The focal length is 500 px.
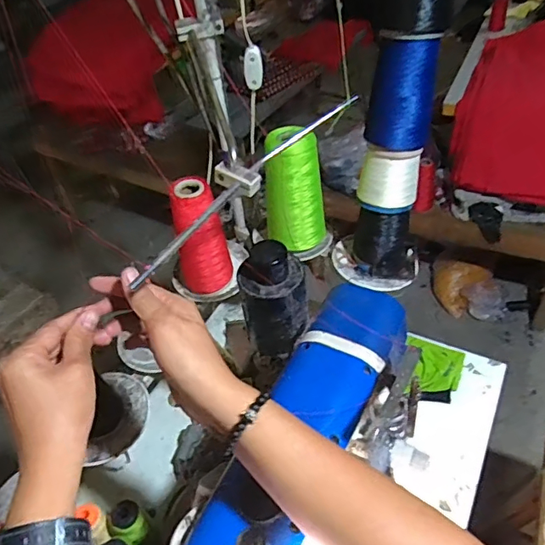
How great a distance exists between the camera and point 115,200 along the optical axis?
2584mm

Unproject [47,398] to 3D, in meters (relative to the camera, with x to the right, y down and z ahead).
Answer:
(-0.156, 0.088, 0.344)

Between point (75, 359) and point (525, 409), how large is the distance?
61.94 inches

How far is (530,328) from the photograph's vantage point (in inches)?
68.12

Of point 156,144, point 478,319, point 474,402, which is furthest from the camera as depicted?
point 156,144

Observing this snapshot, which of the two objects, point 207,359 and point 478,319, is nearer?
point 207,359

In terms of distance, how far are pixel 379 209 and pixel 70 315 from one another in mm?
416

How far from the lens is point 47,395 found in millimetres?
345

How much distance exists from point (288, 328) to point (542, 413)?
1370 mm

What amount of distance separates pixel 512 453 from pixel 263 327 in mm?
1297

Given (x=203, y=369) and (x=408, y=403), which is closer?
(x=203, y=369)

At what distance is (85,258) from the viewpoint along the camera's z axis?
2237 millimetres

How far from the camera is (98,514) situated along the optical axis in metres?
0.654

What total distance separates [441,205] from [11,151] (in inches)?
81.96

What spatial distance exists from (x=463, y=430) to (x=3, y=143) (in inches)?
97.29

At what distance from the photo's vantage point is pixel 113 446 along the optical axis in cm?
59.1

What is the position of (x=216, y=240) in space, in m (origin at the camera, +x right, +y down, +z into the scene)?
(-0.079, -0.045, 0.703)

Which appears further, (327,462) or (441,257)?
(441,257)

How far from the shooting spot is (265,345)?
0.573 metres

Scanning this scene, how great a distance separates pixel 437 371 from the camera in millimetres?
840

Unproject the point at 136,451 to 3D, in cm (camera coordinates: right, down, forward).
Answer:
(-22.0, 28.8, 79.9)

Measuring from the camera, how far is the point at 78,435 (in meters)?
0.341

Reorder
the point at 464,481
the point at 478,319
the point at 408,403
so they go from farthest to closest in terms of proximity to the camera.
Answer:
the point at 478,319, the point at 464,481, the point at 408,403
